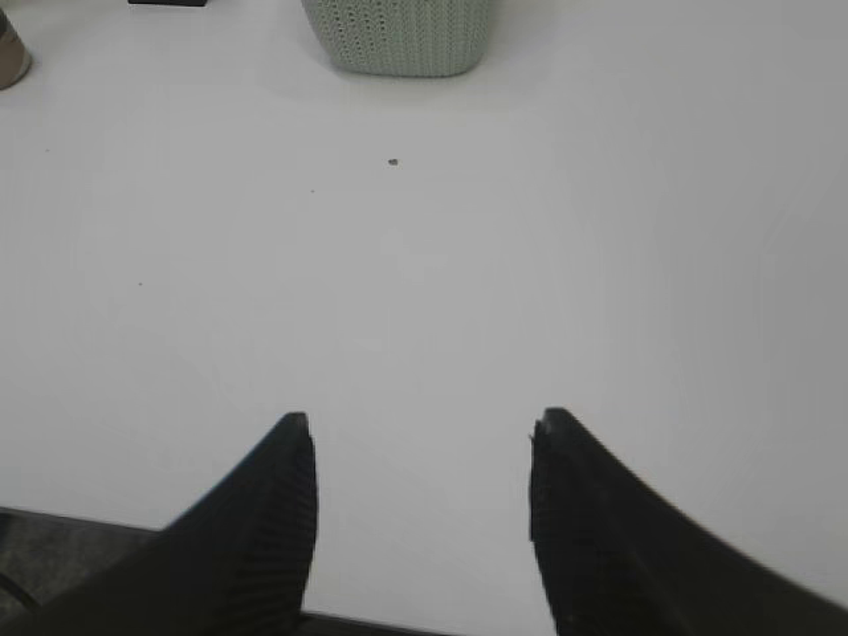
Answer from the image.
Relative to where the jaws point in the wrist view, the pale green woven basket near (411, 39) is 0.046 m up.
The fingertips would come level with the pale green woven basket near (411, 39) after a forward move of 0.391 m.
